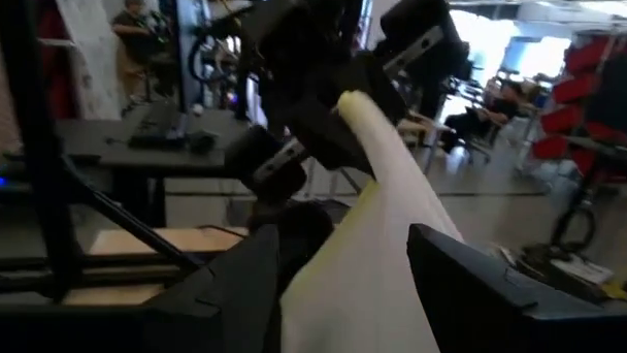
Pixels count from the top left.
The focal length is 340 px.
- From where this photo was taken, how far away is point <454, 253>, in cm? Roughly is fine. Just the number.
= 8
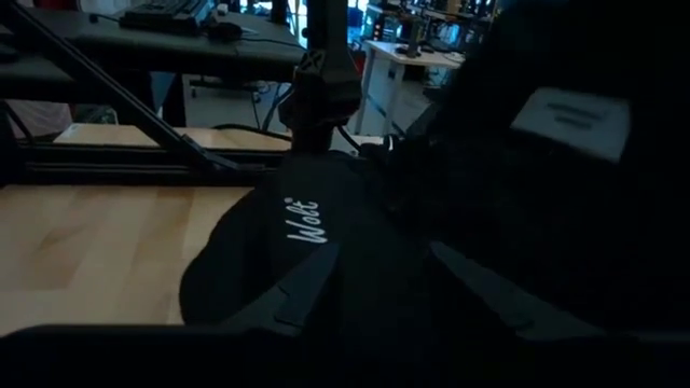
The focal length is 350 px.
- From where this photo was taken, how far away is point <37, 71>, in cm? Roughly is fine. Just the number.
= 64
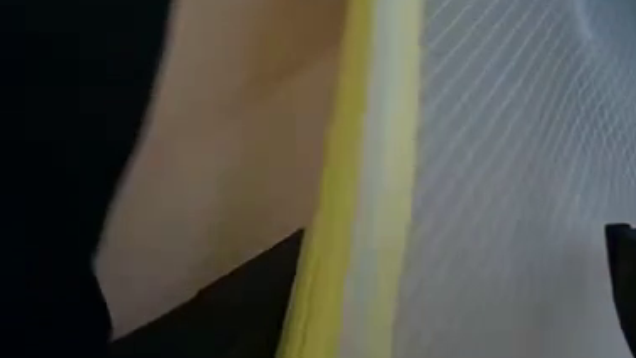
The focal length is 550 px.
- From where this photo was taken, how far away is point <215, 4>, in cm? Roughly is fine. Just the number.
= 13
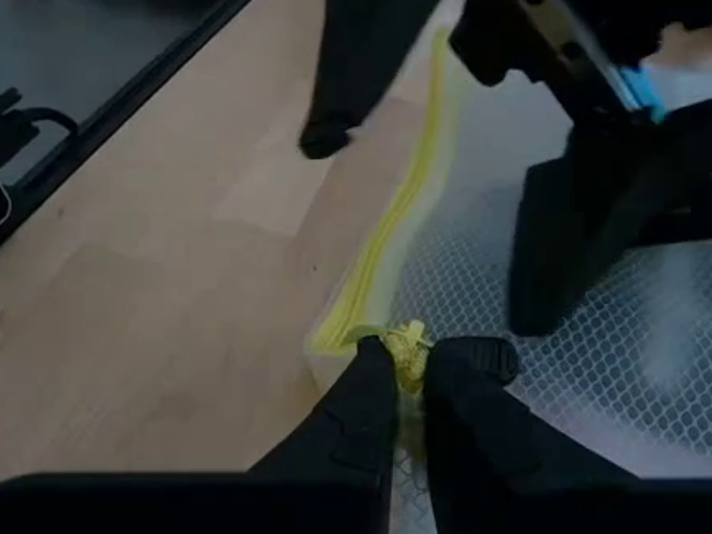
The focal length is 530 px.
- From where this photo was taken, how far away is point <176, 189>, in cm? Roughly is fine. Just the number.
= 26
